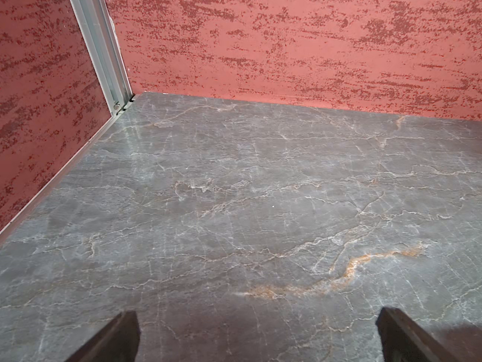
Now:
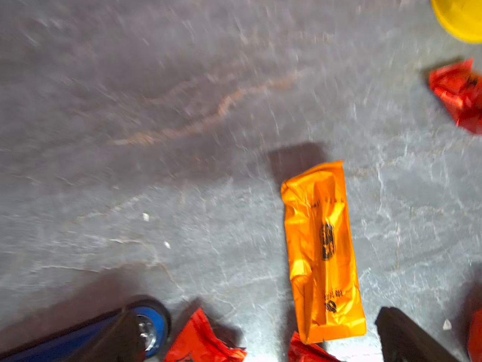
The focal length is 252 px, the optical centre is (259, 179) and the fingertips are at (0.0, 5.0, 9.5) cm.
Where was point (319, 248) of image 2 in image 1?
out of view
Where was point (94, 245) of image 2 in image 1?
out of view
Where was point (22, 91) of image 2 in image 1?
[158, 234]
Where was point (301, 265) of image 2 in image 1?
out of view
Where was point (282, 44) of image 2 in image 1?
[399, 219]
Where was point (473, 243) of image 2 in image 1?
out of view
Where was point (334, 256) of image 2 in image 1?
out of view
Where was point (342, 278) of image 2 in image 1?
out of view
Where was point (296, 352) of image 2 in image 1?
out of view
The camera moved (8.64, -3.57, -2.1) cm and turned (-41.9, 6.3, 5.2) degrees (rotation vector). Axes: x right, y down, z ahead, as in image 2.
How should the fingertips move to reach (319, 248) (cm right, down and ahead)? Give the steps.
Match in image 1: out of view, so can't triangulate
Depth by eye ≈ 20.6 cm
Right of the camera ≈ 4.9 cm
Down from the camera ≈ 5.3 cm
From the fingertips = (right, down, depth) - fingertips = (4.9, 5.3, 20.6) - (0.0, 5.0, 9.5) = (4.9, 0.3, 11.1) cm
Is that point where the fingertips would close? no
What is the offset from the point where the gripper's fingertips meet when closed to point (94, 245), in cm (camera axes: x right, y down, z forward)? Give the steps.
Match in image 1: out of view, so can't triangulate
Depth by eye ≈ 21.1 cm
Right of the camera ≈ -13.9 cm
Down from the camera ≈ 5.2 cm
From the fingertips = (right, down, depth) - fingertips = (-13.9, 5.2, 21.1) - (0.0, 5.0, 9.5) = (-13.9, 0.2, 11.6) cm
Is that point where the fingertips would close? no
